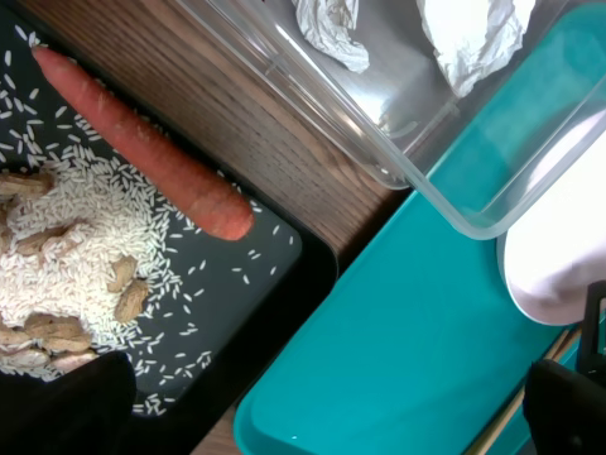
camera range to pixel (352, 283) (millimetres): 293
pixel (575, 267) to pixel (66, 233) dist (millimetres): 388
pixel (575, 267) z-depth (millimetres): 348
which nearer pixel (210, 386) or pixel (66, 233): pixel (66, 233)
